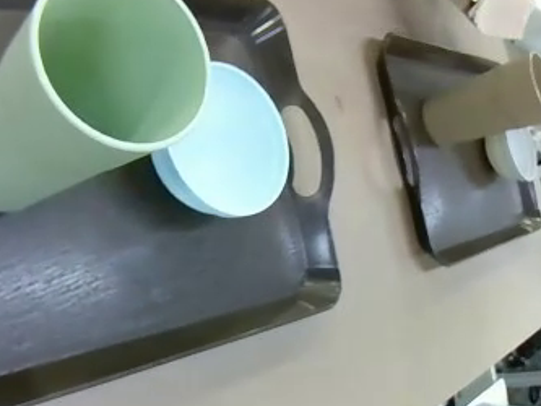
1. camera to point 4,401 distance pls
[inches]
It's about 11.6 in away.
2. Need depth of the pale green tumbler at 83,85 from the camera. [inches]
Its depth is about 12.4 in.
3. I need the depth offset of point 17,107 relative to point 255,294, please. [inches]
I'd say -9.7 in.
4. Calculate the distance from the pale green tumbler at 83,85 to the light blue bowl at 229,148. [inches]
Just about 5.0 in.
